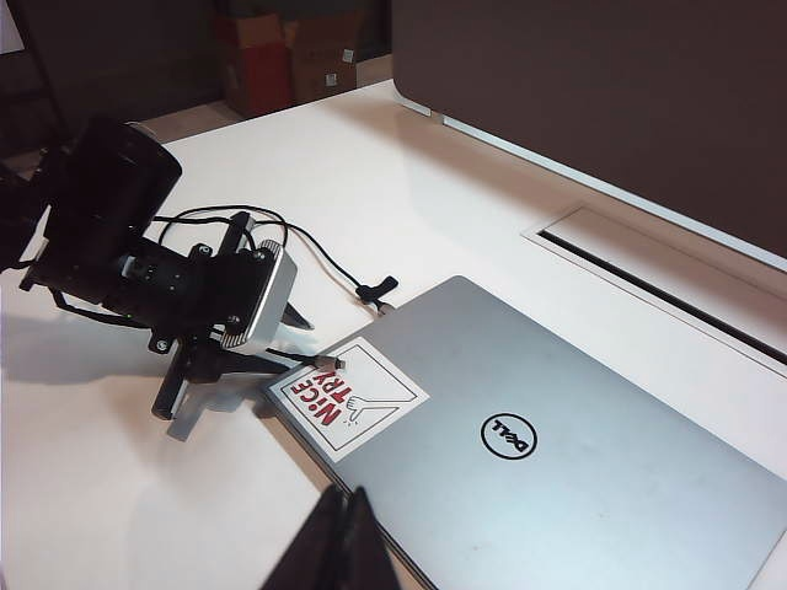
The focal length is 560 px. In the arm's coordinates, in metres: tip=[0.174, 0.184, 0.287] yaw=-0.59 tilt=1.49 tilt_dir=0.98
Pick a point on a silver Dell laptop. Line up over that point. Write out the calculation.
Silver Dell laptop: at (514, 466)
Where the gripper would land: below the picture
Offset right in the picture ≈ 0.096 m
Offset up in the picture ≈ 0.188 m
Picture right, in the arm's axes = (cos(yaw), sin(yaw)) = (cos(-0.59), sin(-0.59)) = (0.831, -0.556)
Picture up, in the arm's axes = (-sin(yaw), cos(yaw)) = (0.556, 0.831)
Move = offset right · picture right + offset up · picture up = 0.096 · (0.831, -0.556) + 0.188 · (0.556, 0.831) = (0.184, 0.103) m
Goal = tip + move = (0.174, 0.184) + (0.184, 0.103) = (0.358, 0.287) m
Length of the move = √(0.184² + 0.103²) = 0.211 m
Lined up before moving (within 0.02 m)? 0.211 ≥ 0.02, so no
